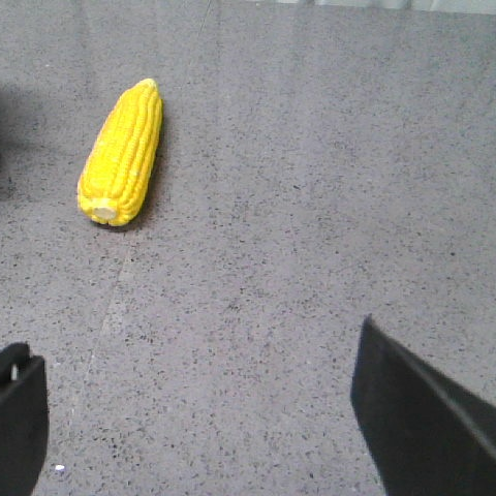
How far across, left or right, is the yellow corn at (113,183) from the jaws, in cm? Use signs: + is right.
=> -5.8
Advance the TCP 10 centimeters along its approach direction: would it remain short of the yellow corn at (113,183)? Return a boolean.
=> True
